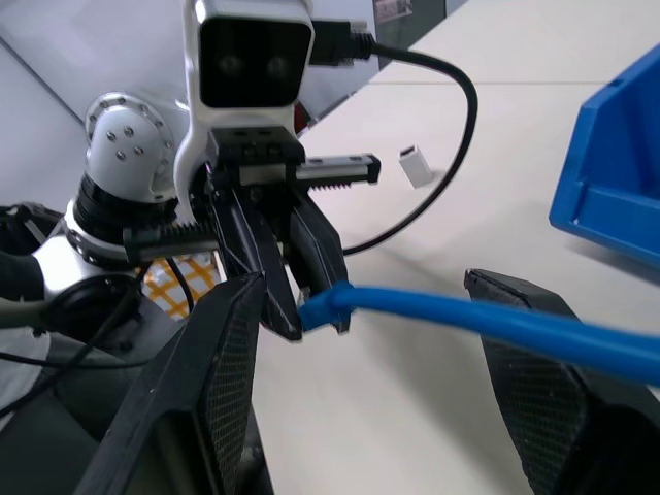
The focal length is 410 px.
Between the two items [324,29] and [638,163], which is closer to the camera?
[324,29]

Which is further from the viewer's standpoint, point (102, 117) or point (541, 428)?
point (102, 117)

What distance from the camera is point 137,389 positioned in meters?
0.061

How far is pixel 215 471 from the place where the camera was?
0.063m

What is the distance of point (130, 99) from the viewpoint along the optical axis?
0.221m

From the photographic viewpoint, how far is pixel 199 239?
0.178 metres

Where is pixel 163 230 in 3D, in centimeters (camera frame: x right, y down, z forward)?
(-7.1, -0.8, 17.5)

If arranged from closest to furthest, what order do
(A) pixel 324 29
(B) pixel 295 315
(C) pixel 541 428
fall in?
(C) pixel 541 428
(B) pixel 295 315
(A) pixel 324 29

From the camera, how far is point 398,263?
12.41 inches

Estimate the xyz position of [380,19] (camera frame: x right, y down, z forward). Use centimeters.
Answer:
(13.4, -58.6, 102.0)

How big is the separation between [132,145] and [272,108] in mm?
109

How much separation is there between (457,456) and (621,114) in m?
0.188

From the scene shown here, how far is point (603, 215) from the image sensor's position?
19.8 centimetres

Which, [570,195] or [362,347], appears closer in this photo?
[570,195]

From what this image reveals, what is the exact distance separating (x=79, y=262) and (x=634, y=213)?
1.106 feet

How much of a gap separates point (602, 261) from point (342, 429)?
0.176 m

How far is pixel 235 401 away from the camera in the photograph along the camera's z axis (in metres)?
0.073

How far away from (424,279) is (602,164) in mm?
128

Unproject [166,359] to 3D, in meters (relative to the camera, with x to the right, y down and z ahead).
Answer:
(-0.026, 0.018, 0.065)

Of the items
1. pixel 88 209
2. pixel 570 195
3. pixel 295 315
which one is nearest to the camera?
pixel 295 315

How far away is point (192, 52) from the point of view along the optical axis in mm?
137

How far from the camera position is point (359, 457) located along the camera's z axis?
22.1cm

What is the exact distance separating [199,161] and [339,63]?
7.4 centimetres
